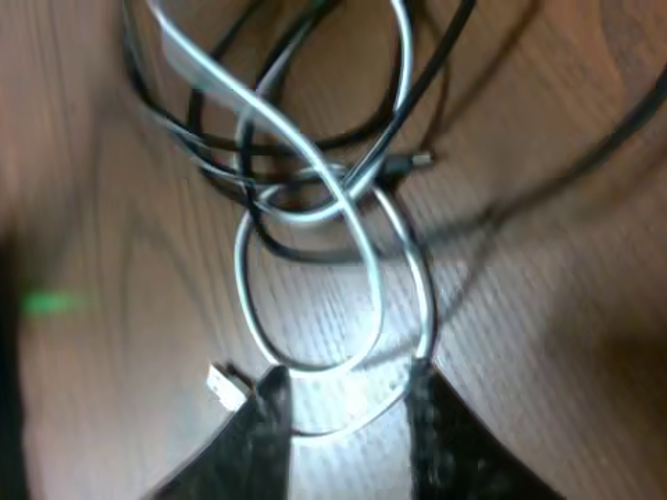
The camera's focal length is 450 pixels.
**Question:** Along the approach axis only, how far from the fingertips to the white plug? Reply in plain English. If it isn't there, say "unknown".
**Answer:** The white plug is 8.7cm ahead.

